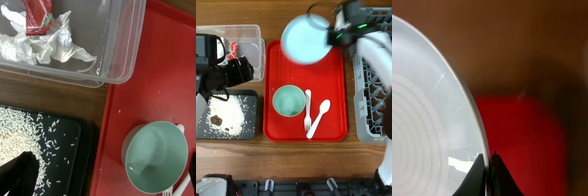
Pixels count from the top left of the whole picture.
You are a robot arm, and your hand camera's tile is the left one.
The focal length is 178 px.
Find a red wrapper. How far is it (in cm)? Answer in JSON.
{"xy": [37, 12], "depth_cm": 21.3}
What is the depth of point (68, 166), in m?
0.279
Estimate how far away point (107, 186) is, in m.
0.305
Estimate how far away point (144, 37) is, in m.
0.321
